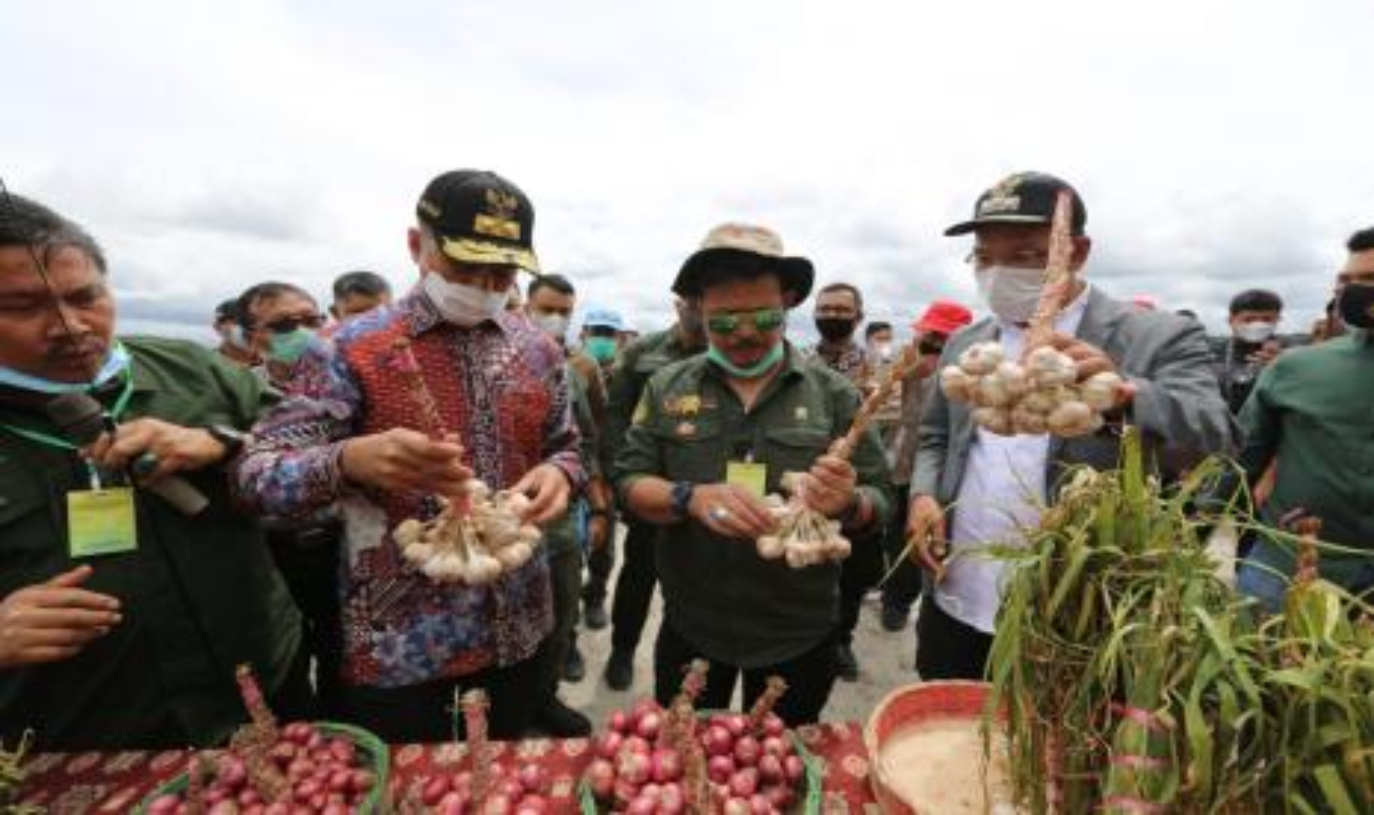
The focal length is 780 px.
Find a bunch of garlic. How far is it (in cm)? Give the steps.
Pixel: (1029, 391)
Opposite edges: (941, 379), (1115, 406)
Size in pixels = sqrt((1115 - 941)^2 + (406 - 379)^2) = 176 px
Physical size: about 22.0 cm
Distance = focal length * physical size / size in pixels = 780 * 22.0 / 176 = 97.5 cm
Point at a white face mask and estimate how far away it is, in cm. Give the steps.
Pixel: (462, 299)
Opposite edges: (424, 284), (500, 311)
Size in pixels = sqrt((500 - 424)^2 + (311 - 284)^2) = 81 px
Physical size: about 13.3 cm
Distance = focal length * physical size / size in pixels = 780 * 13.3 / 81 = 128.1 cm
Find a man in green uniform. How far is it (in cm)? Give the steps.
Pixel: (734, 468)
Opposite edges: (740, 225), (746, 704)
Size in pixels = sqrt((746 - 740)^2 + (704 - 225)^2) = 479 px
Physical size: about 94.9 cm
Distance = focal length * physical size / size in pixels = 780 * 94.9 / 479 = 154.5 cm
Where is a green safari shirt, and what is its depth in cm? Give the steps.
Pixel: (701, 453)
Opposite edges: (713, 364), (752, 665)
Size in pixels = sqrt((752 - 713)^2 + (665 - 364)^2) = 304 px
Physical size: about 60.8 cm
Distance = focal length * physical size / size in pixels = 780 * 60.8 / 304 = 156.0 cm
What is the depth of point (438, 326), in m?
1.31
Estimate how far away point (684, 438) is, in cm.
158.1
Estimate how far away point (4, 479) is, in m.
1.07
